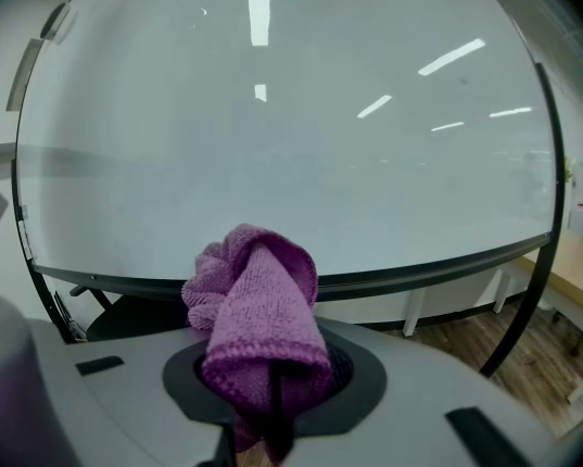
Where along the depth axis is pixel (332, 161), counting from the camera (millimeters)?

333 millimeters

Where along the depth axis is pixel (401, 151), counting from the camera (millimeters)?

326 millimeters

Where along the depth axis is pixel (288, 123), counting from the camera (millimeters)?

319 millimeters

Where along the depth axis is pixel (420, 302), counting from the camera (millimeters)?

755 millimeters

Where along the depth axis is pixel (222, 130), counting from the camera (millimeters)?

320 millimeters

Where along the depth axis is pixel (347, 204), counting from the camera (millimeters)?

346 millimeters

